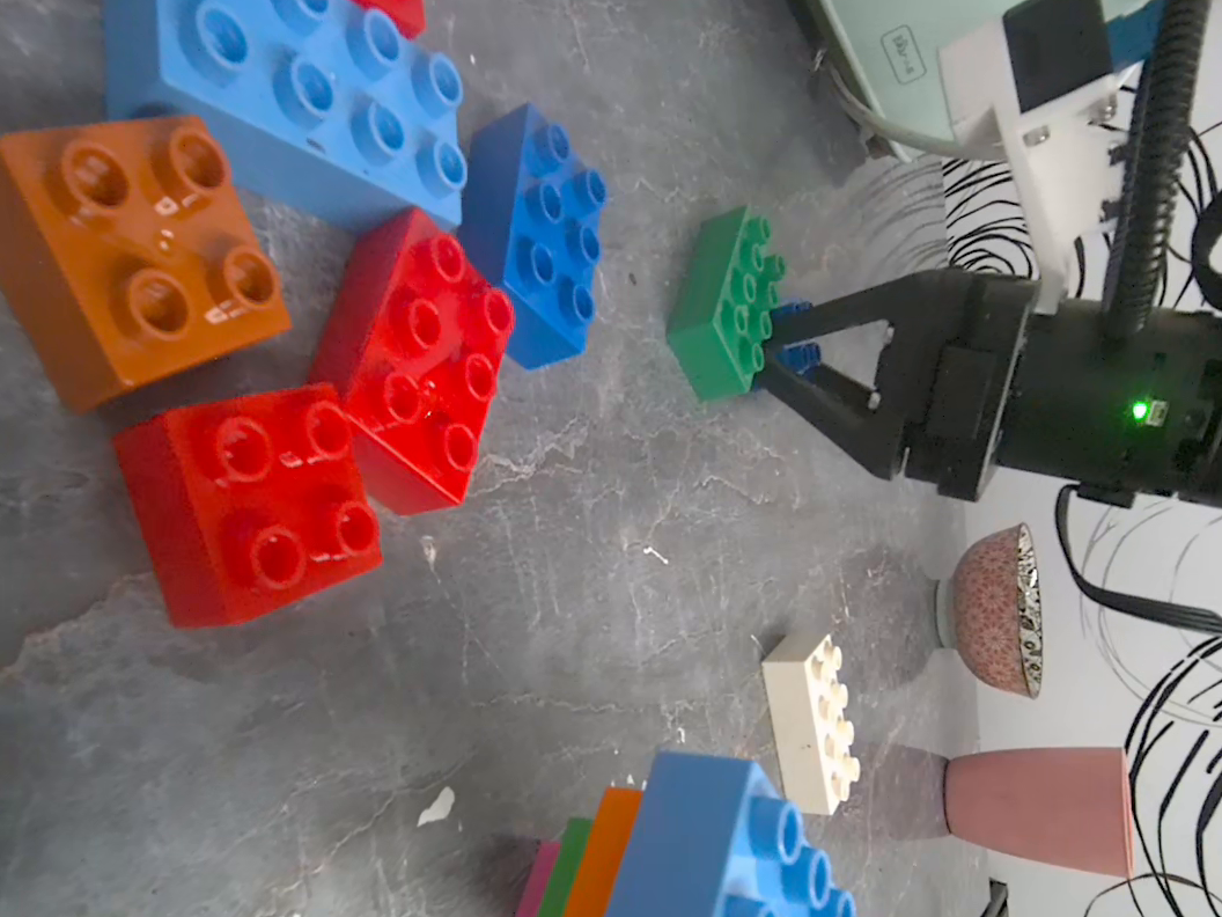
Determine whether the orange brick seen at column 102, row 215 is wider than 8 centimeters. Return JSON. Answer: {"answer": false}
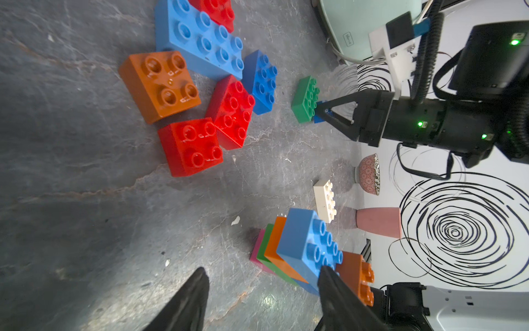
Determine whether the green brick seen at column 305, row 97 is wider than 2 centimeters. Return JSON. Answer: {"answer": true}
